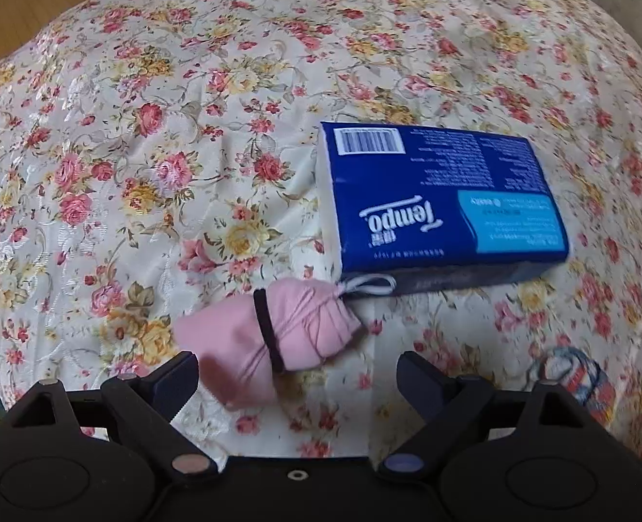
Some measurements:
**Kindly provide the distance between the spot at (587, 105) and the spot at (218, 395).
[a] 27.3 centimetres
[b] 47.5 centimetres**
[b] 47.5 centimetres

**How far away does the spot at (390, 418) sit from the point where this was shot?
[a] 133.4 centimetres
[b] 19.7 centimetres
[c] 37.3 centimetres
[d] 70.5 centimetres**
[b] 19.7 centimetres

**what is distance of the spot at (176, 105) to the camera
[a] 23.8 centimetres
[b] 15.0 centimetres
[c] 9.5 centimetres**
[a] 23.8 centimetres

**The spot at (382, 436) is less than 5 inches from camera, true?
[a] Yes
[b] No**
[b] No

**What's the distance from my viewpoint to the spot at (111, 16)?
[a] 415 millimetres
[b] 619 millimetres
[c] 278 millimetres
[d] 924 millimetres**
[c] 278 millimetres

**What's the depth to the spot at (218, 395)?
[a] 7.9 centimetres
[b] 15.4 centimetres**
[b] 15.4 centimetres

